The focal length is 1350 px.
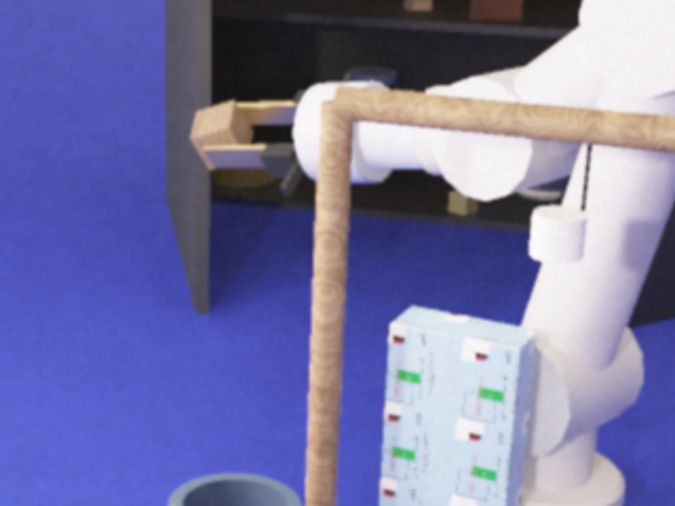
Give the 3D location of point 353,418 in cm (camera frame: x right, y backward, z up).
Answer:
(1.4, -116.8, -14.3)

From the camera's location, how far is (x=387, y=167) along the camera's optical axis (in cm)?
108.1

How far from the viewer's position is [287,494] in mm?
985

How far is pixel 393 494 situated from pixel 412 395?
0.079 metres

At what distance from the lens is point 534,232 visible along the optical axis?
710mm

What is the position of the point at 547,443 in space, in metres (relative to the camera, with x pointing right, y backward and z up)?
(0.146, -0.951, -0.133)

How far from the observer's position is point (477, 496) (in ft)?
3.024

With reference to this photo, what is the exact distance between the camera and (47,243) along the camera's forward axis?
158.8cm

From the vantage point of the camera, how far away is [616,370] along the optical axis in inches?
38.37

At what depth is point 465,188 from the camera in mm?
1009

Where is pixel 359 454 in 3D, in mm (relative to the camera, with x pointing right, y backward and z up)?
(18, -1104, -165)

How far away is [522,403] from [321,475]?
0.175m

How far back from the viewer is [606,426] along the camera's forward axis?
1.176 m

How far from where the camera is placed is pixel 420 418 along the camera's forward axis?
92.4 cm
